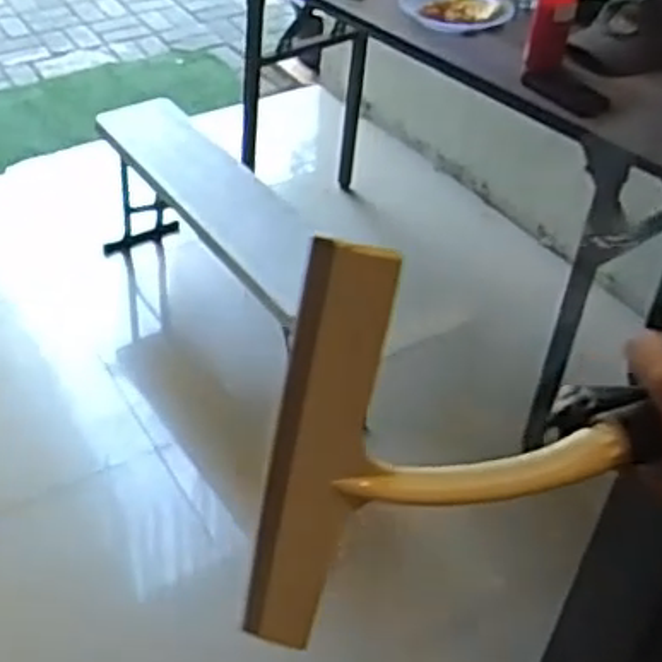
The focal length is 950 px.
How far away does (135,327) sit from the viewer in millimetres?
2450

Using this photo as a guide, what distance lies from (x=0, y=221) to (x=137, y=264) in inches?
16.38

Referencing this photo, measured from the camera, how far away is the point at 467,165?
102.67 inches

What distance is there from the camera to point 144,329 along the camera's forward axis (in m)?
2.44

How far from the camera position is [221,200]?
6.821ft

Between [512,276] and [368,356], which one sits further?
[512,276]

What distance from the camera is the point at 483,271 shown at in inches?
107.84

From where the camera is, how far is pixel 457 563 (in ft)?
5.21

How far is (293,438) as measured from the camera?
385 mm

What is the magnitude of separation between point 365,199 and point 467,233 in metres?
0.31

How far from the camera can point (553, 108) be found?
5.158ft

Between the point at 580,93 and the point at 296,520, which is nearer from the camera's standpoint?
the point at 296,520

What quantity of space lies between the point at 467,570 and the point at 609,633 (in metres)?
0.65

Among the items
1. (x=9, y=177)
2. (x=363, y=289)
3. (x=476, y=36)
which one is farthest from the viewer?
(x=9, y=177)

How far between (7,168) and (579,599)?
2.10 m

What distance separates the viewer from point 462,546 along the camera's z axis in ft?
5.14

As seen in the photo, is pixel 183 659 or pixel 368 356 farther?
pixel 183 659

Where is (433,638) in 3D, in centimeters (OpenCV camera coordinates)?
(16.0, 49.2, 162.7)

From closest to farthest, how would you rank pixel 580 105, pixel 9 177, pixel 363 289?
1. pixel 363 289
2. pixel 580 105
3. pixel 9 177

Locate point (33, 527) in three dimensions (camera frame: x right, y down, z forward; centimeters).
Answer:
(-57.0, 37.5, 181.4)

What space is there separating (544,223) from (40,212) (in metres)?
1.32

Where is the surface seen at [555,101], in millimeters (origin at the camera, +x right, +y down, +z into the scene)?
(357, -371, 1558)

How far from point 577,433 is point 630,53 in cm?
141.6
